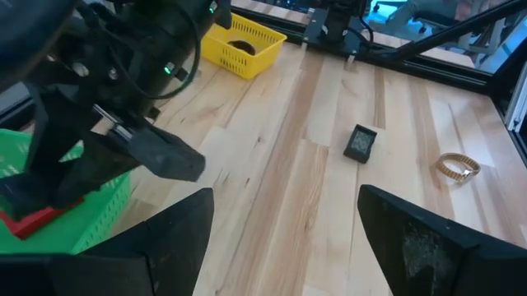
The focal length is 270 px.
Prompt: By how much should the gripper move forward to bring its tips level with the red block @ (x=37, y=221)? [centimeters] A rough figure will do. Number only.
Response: 12

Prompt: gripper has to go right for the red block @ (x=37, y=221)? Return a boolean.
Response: False

